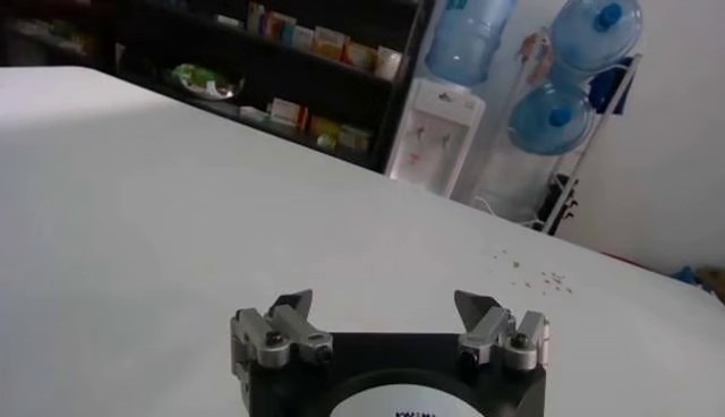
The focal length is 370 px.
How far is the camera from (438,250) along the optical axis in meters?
0.473

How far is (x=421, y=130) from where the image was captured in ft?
4.982

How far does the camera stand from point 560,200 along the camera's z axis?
154.4 cm

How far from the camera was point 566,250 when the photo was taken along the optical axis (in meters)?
0.582

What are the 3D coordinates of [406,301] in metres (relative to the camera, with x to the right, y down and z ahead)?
(0.038, 0.090, 0.365)

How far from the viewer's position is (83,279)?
0.282 m

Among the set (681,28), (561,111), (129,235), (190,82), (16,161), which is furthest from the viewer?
(190,82)

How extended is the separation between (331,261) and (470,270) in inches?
6.92

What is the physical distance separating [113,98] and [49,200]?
13.97 inches

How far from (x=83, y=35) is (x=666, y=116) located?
299.9 centimetres

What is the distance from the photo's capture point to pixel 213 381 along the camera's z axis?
0.240m

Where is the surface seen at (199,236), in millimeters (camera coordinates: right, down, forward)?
(-166, 26, 367)

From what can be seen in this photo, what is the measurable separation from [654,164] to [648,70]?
428mm

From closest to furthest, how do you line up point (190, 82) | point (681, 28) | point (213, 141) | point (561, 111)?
point (213, 141) < point (561, 111) < point (681, 28) < point (190, 82)

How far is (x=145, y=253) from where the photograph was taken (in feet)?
1.067

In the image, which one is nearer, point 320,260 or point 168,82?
point 320,260

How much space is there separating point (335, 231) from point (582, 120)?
1240mm

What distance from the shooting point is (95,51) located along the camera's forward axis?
2039 millimetres

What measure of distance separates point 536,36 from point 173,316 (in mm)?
1499

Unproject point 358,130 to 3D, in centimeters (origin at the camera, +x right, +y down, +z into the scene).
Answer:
(-4.2, -39.6, 185.7)

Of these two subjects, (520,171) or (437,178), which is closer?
(437,178)

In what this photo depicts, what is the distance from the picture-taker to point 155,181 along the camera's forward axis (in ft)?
1.418

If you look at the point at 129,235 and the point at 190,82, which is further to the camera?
the point at 190,82
